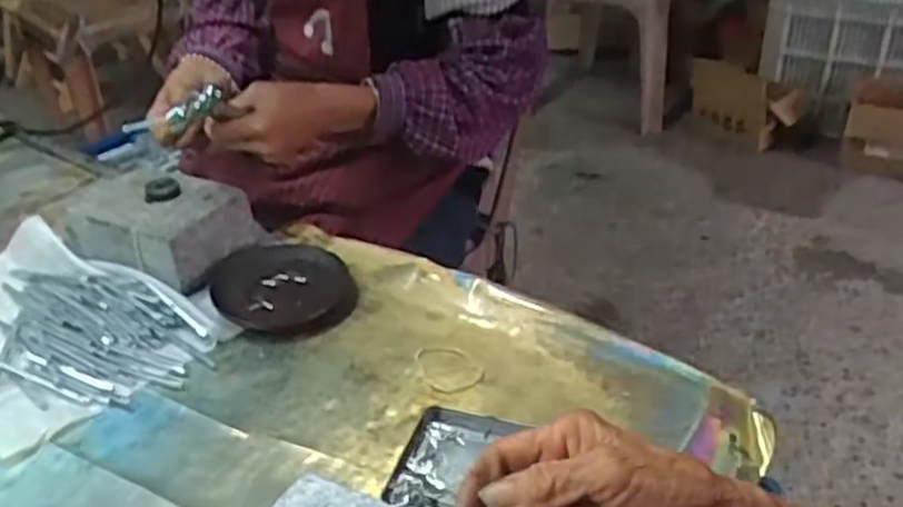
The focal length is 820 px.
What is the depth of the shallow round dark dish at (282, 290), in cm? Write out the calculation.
Edge pixels: (208, 290), (358, 290)
Real span ≈ 13.3 cm
Span in the image = 358 − 208 = 150 px
Depth = focal length × real span / span in the image = 820 × 13.3 / 150 = 72.7 cm
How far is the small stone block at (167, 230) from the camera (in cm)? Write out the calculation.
Edge pixels: (100, 181), (270, 242)
Real span ≈ 18.0 cm
Span in the image = √((270 − 100)² + (242 − 181)²) = 181 px
Depth = focal length × real span / span in the image = 820 × 18.0 / 181 = 81.5 cm
